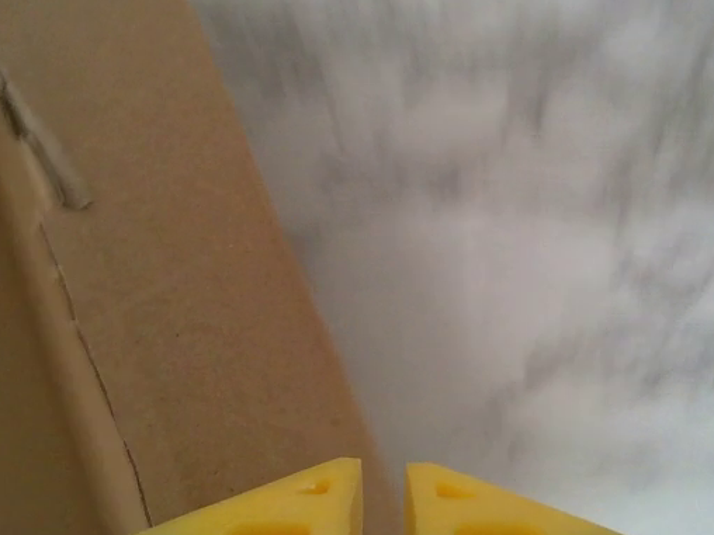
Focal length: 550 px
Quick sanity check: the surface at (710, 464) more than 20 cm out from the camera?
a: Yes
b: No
b
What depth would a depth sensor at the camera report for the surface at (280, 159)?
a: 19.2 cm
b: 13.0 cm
a
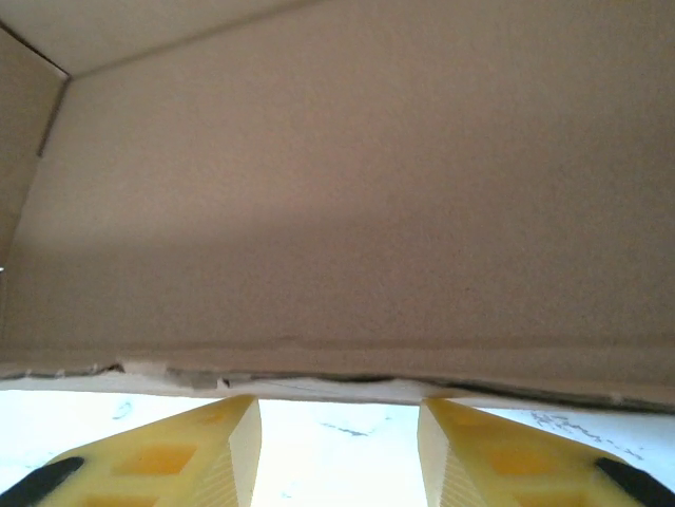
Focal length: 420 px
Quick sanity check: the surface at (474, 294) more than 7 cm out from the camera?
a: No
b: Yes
b
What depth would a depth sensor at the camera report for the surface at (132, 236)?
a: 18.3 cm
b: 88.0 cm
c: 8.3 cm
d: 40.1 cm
a
